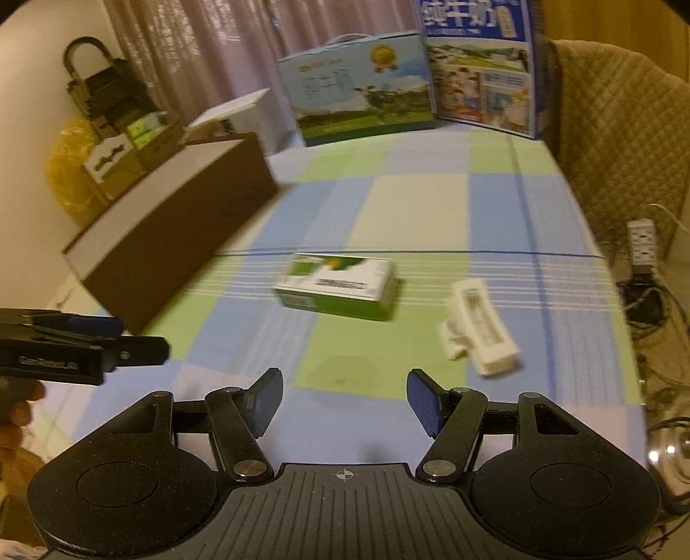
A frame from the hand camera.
Q1. Please check if the green-and-white carton's width goes beyond 10 cm.
A1. No

Q2. Distance of the brown cardboard box at pixel [147, 246] relative to the green-and-white carton at pixel [339, 284] (cm)?
A2. 25 cm

Q3. Range to the brown cardboard box at pixel [147, 246] (cm)?
A3. 35 cm

Q4. how long is the thing, the green-and-white carton
In cm, please.
A4. 11 cm

